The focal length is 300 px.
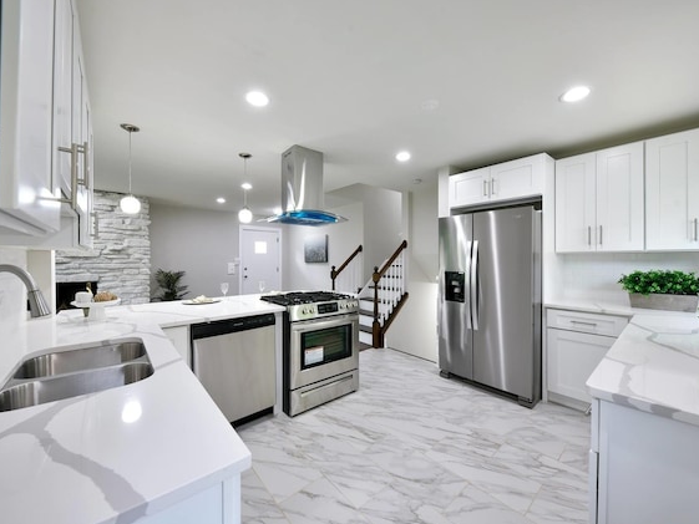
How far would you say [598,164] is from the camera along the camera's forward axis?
255cm

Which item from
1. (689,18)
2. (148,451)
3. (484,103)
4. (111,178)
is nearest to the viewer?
(148,451)

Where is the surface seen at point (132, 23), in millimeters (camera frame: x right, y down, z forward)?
(-982, -1087, 1360)

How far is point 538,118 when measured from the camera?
2222mm

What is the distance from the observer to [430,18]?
4.31 feet

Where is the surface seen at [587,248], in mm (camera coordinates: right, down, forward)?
(2118, -124, 2625)

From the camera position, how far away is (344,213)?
5985mm

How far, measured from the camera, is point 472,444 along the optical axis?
2098mm

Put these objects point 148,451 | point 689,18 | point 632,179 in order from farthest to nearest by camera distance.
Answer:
point 632,179 > point 689,18 > point 148,451

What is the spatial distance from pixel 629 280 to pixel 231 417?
3361 mm

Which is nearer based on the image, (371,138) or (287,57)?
(287,57)

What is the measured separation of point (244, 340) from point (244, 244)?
499 cm

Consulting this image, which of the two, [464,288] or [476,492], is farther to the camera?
[464,288]

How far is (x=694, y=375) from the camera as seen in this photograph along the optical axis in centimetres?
104

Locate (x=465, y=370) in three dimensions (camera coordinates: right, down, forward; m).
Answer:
(1.19, 1.10, 3.03)

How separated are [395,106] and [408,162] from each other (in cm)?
119

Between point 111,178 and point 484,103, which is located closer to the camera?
point 484,103

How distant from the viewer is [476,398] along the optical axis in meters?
2.80

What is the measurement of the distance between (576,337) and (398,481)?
6.32 ft

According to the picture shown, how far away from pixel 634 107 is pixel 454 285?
75.6 inches

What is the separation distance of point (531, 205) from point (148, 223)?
572cm

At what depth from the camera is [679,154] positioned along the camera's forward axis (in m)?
2.20

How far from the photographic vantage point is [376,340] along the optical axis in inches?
178
